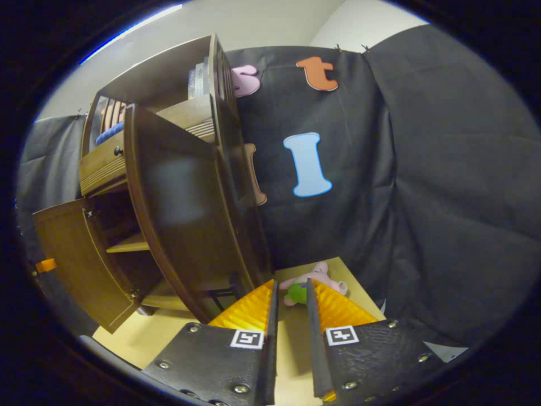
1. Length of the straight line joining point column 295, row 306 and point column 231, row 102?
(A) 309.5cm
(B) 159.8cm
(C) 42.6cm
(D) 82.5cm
(D)
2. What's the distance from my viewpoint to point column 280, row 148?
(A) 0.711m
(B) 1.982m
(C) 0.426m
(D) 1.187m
(A)
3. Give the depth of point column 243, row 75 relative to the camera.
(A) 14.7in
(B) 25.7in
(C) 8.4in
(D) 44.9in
(B)
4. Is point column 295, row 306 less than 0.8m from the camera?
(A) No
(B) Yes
(B)
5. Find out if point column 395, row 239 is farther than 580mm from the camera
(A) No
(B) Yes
(B)
